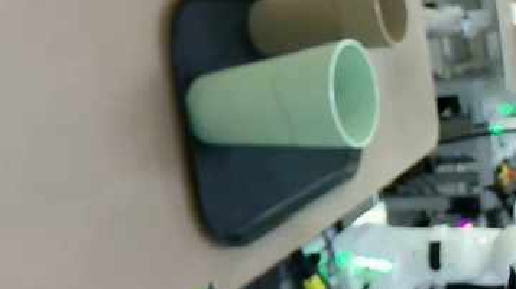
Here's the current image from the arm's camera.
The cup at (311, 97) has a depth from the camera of 15 inches.
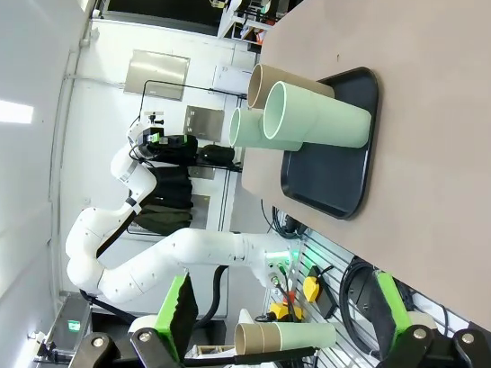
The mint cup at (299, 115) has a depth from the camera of 17 inches.
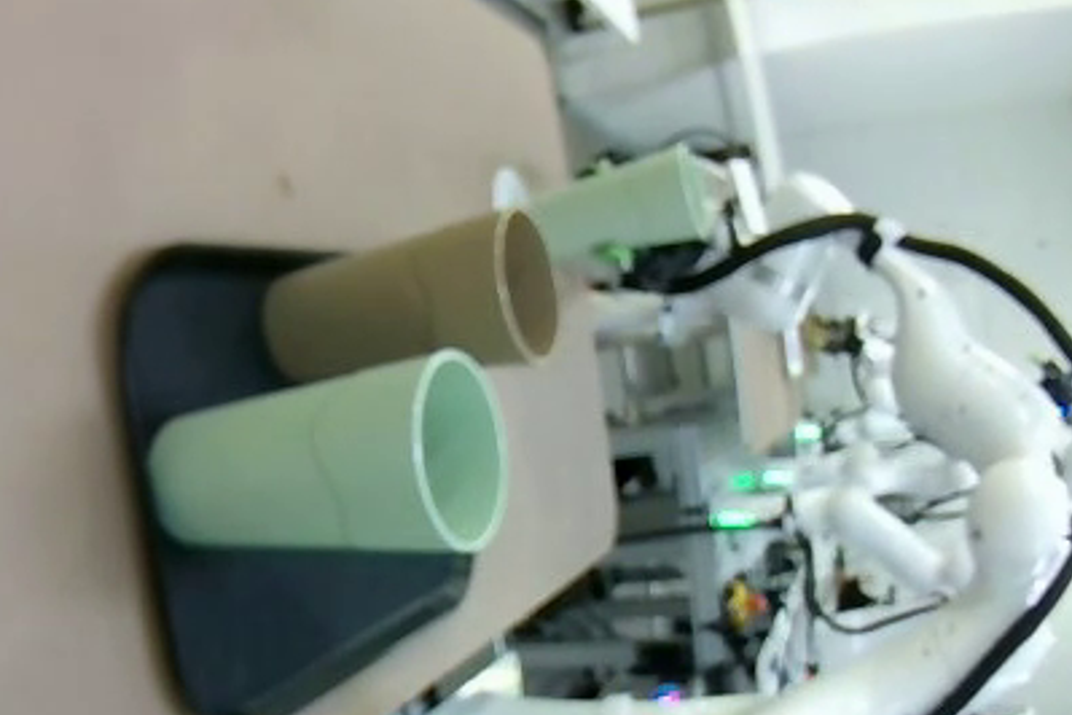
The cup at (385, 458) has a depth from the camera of 15 inches.
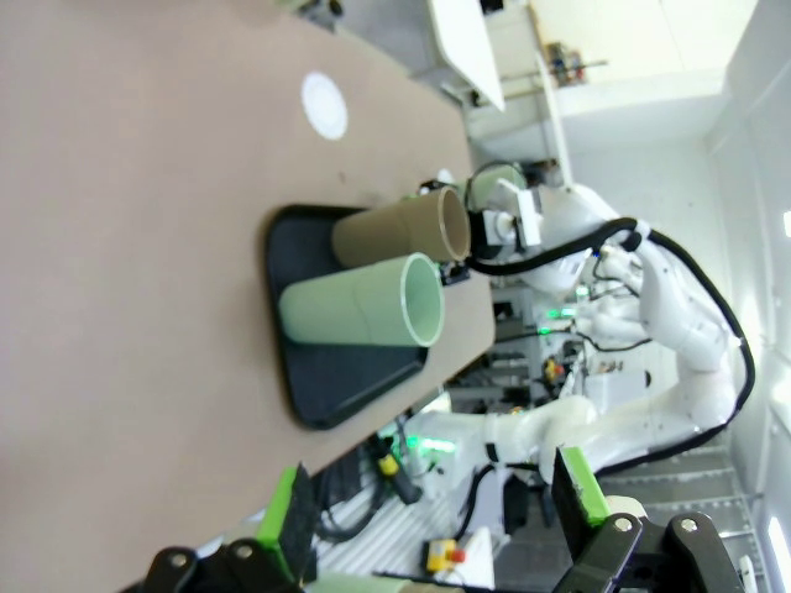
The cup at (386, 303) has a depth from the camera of 15 inches.
